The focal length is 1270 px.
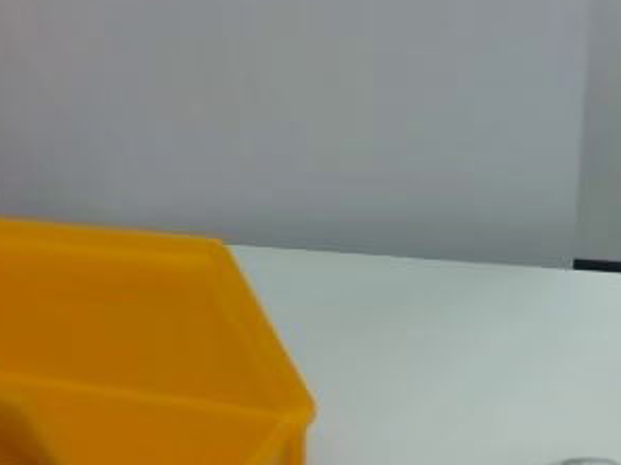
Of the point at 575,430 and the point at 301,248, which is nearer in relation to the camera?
the point at 575,430

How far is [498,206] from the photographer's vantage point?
83.5 cm

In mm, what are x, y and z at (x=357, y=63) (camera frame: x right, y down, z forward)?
(30, -108, 820)

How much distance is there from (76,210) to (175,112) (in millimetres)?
103

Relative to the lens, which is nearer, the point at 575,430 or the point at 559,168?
the point at 575,430

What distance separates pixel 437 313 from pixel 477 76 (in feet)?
0.593

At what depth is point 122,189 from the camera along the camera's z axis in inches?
34.35

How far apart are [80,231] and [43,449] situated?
0.149m

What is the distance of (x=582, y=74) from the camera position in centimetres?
79.9

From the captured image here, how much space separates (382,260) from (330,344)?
0.134 metres

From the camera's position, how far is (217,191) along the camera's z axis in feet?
2.828

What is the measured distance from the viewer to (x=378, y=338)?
2.200 ft

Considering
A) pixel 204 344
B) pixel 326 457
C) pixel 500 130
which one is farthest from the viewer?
pixel 500 130

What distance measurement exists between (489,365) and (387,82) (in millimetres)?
249

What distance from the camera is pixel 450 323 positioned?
689 mm

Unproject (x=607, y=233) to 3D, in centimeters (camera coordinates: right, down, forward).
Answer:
(67.2, 0.3, 293.8)

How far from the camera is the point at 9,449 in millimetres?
326

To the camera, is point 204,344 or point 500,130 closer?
point 204,344

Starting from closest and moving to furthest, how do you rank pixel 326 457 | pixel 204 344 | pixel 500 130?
pixel 204 344, pixel 326 457, pixel 500 130

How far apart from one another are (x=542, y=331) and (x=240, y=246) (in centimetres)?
26.1

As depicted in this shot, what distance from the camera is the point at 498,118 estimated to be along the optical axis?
817 mm

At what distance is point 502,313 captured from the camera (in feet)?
2.312

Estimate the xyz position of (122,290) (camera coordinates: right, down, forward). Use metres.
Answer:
(-0.067, 0.021, 0.456)
